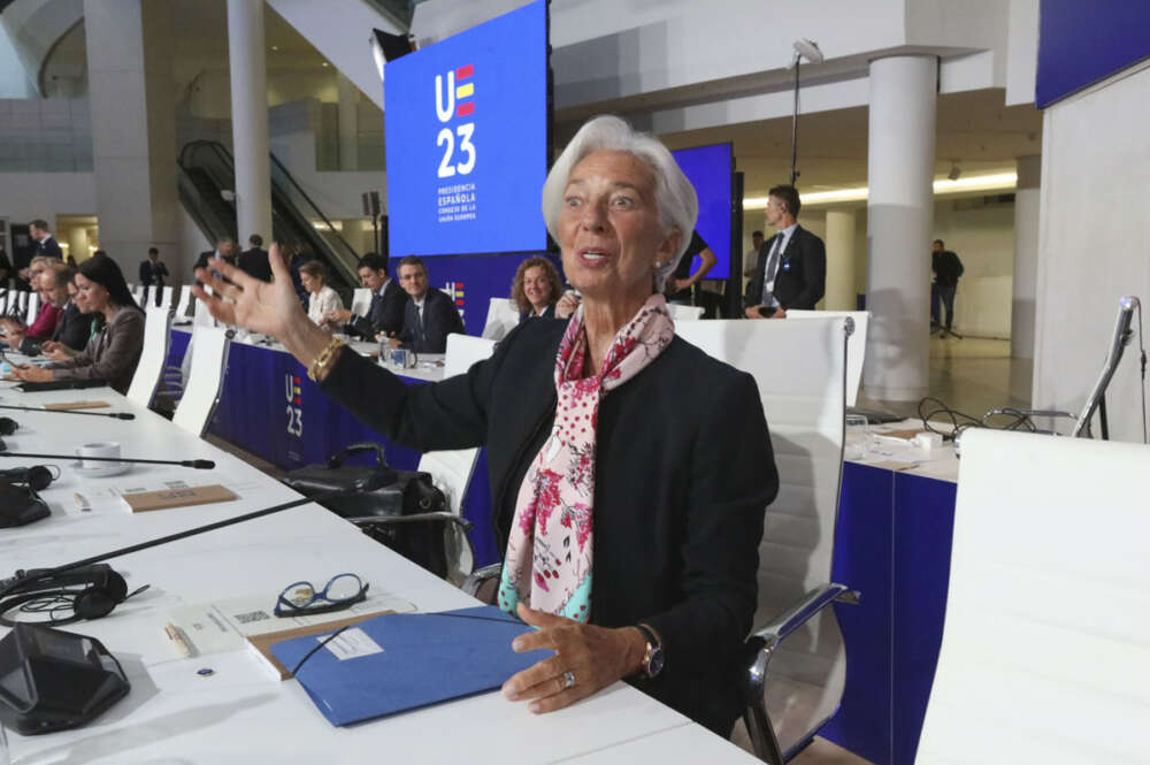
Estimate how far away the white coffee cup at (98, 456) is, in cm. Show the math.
Opposite edges: (76, 453), (120, 449)
Physical size ≈ 11.0 cm
Size in the image = √((120 - 76)² + (453 - 449)²) = 44 px
Focal length ≈ 920 px
Distance from the camera = focal length × physical size / size in the image = 920 × 11.0 / 44 = 230.0 cm
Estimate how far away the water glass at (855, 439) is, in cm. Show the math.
Opposite edges: (858, 413), (856, 460)
Physical size ≈ 13.1 cm
Size in the image = √((858 - 856)² + (460 - 413)²) = 47 px
Distance from the camera = focal length × physical size / size in the image = 920 × 13.1 / 47 = 256.4 cm
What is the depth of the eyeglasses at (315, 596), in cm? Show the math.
Opposite edges: (275, 604), (370, 587)
Physical size ≈ 13.8 cm
Size in the image = √((370 - 275)² + (604 - 587)²) = 97 px
Distance from the camera = focal length × physical size / size in the image = 920 × 13.8 / 97 = 130.9 cm
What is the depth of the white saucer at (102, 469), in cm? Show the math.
Opposite edges: (72, 467), (133, 470)
Physical size ≈ 14.8 cm
Size in the image = √((133 - 72)² + (470 - 467)²) = 61 px
Distance from the camera = focal length × physical size / size in the image = 920 × 14.8 / 61 = 223.2 cm
